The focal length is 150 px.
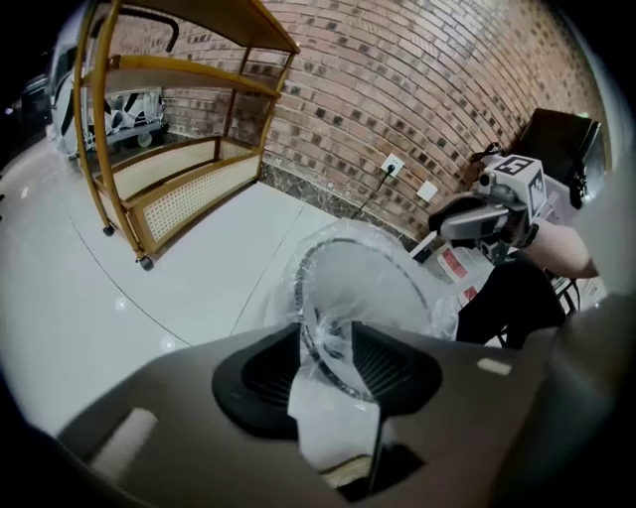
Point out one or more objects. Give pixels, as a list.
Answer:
- clear trash bag (370, 283)

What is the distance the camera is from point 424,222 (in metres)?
0.801

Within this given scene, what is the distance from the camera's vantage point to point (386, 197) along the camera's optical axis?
75.6 cm

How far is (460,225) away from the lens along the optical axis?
0.141 metres

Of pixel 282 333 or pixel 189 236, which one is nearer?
pixel 282 333

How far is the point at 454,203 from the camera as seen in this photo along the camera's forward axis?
0.592 feet

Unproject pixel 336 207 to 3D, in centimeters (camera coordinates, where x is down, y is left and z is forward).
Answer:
(-25.0, -8.0, 82.9)

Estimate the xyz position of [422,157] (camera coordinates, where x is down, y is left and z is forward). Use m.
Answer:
(-0.462, -0.488, 0.579)

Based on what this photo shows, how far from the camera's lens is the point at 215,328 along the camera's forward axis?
0.283 m

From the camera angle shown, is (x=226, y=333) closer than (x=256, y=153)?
Yes

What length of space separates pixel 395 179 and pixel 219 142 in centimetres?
94.4

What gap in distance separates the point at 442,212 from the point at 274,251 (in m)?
0.480

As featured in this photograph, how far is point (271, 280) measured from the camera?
437mm

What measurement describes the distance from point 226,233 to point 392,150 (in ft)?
2.606

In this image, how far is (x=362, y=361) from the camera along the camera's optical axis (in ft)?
0.273

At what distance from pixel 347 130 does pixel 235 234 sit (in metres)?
0.658

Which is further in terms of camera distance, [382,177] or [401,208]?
[401,208]

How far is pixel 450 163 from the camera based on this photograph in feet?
1.823
